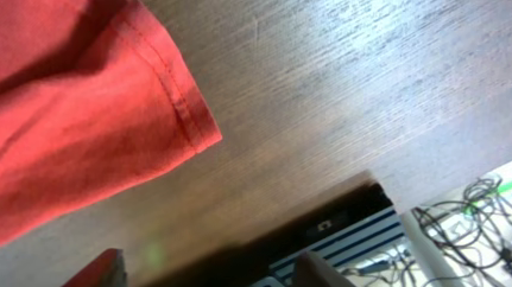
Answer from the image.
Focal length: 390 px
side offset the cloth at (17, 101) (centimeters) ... 7.8 to the left
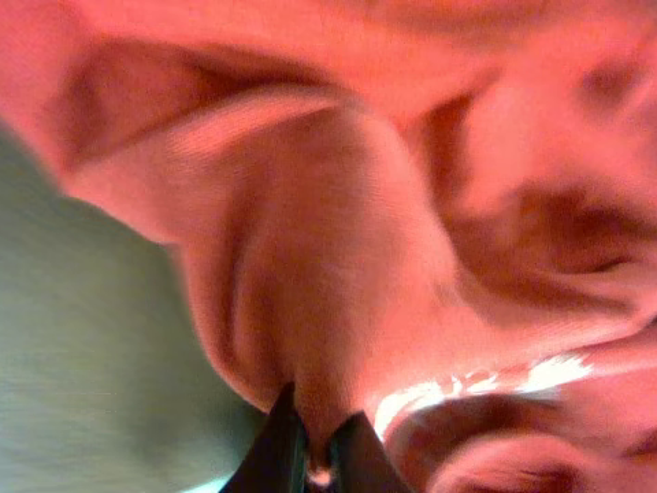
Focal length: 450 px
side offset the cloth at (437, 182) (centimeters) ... 3.7 to the right
